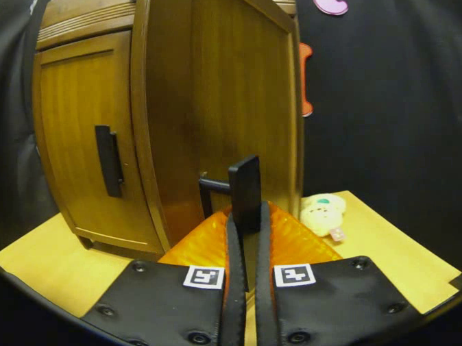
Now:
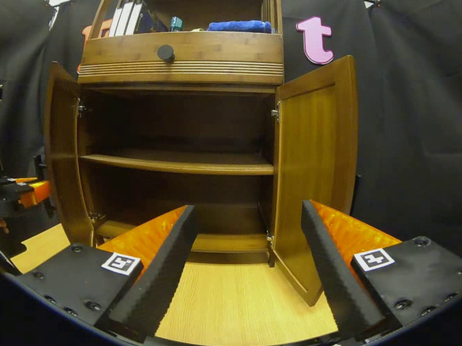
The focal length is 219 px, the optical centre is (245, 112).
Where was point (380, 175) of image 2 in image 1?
[409, 146]
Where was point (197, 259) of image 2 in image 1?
hidden
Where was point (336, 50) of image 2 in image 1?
[350, 0]
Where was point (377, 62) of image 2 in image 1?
[396, 17]
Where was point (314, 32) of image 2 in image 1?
out of view
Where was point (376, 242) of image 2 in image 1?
on the gripper
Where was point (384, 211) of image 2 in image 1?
[414, 188]
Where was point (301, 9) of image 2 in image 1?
out of view
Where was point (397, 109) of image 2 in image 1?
[425, 69]
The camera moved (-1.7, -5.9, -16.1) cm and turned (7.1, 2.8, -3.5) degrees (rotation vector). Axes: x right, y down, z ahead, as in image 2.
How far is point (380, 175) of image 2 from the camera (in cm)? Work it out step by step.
In image 1: (409, 146)
Lens distortion: too large to triangulate
Estimated depth: about 92.0 cm
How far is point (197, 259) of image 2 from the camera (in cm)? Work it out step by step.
In image 1: hidden, so can't triangulate
Estimated depth: about 54.8 cm
